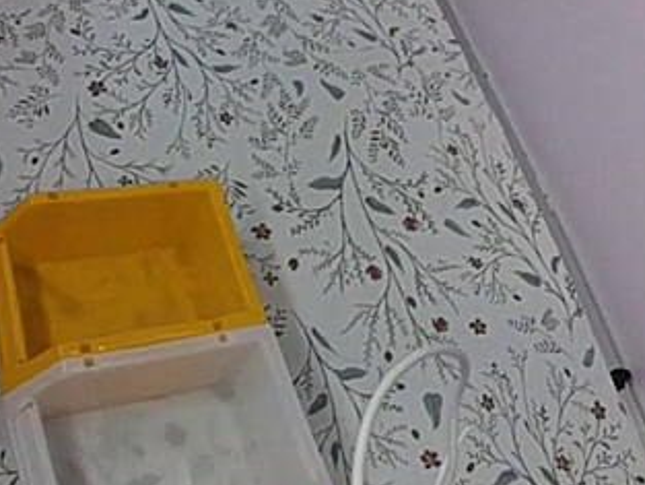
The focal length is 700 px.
From the lens, pixel (250,353) is about 0.469m away.
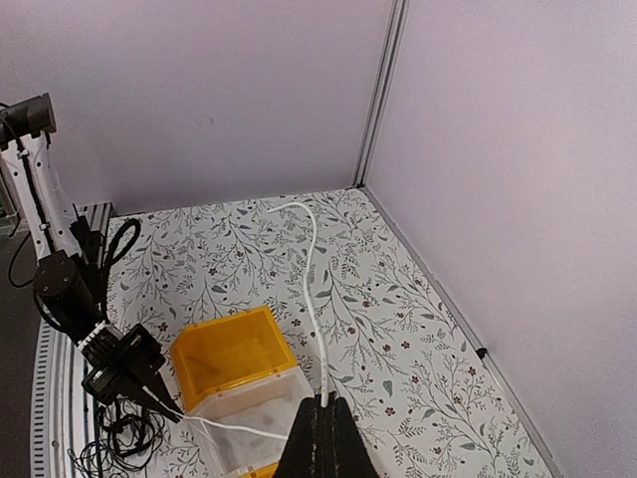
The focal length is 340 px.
From the lens, pixel (440,60) is about 0.636m away.
